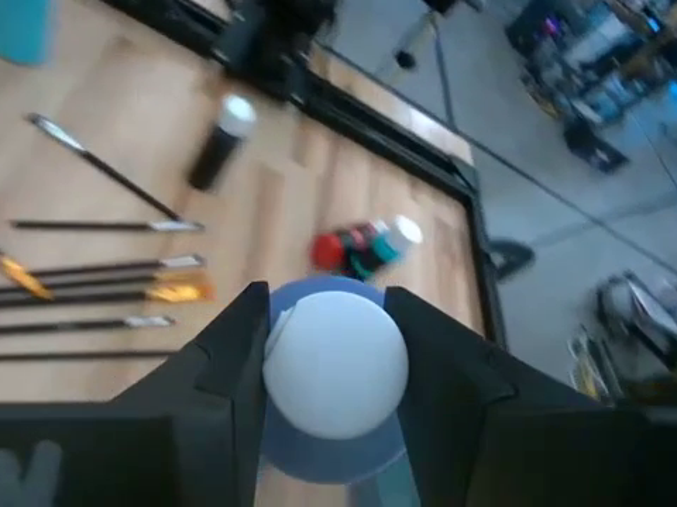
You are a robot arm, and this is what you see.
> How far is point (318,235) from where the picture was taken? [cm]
~49.8 cm
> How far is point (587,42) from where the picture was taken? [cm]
~431.5 cm
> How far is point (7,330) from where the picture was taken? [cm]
~28.0 cm
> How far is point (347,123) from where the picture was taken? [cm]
~62.4 cm
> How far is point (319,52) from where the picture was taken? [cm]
~70.5 cm
